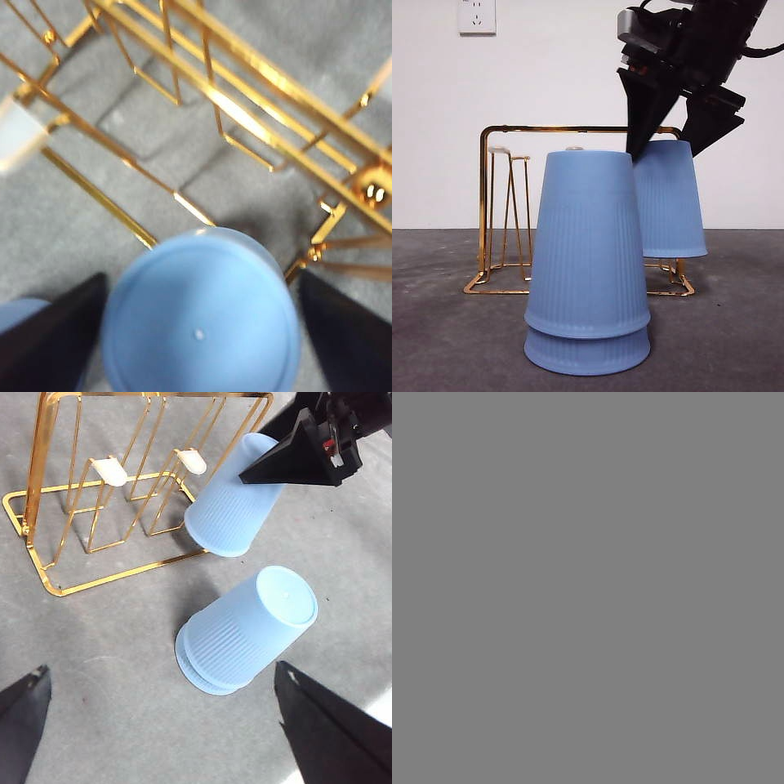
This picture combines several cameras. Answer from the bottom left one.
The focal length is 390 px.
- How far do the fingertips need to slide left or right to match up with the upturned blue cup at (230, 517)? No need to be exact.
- Right: 6 cm.
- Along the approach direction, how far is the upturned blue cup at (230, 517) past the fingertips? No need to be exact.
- 28 cm.
